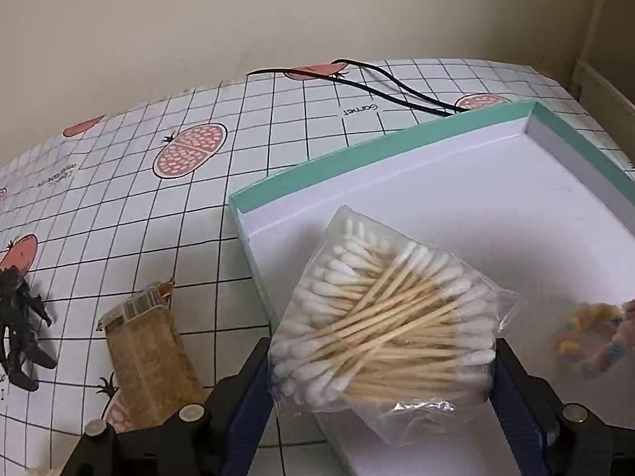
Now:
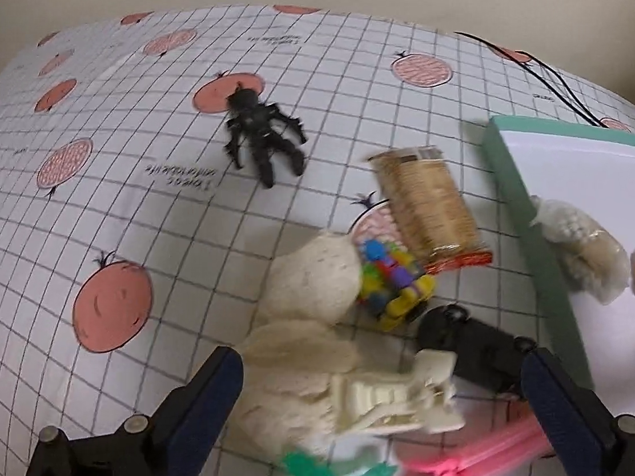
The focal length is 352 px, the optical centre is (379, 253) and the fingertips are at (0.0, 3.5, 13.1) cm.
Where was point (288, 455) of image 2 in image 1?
out of view
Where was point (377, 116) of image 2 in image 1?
[124, 248]
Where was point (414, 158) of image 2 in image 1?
[121, 321]
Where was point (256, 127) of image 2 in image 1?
[9, 323]
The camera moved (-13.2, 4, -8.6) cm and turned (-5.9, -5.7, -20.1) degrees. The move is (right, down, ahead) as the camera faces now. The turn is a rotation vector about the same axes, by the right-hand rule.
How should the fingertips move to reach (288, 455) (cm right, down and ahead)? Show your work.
Match in image 1: out of view, so can't triangulate
Depth ~ 13.7 cm
Right of the camera ~ -4.2 cm
Down from the camera ~ 9.1 cm
Offset = (right, down, depth) - fingertips = (-4.2, 9.1, 13.7) - (0.0, 3.5, 13.1) = (-4.2, 5.6, 0.6) cm
If I closed now, would that point be between the fingertips? no
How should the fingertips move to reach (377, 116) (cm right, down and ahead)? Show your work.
Match in image 1: (124, 248)
Lens distortion: too large to triangulate
Depth ~ 28.4 cm
Right of the camera ~ -0.2 cm
Down from the camera ~ -11.8 cm
Offset = (right, down, depth) - fingertips = (-0.2, -11.8, 28.4) - (0.0, 3.5, 13.1) = (-0.2, -15.3, 15.3) cm
If I closed now, would that point be between the fingertips? no
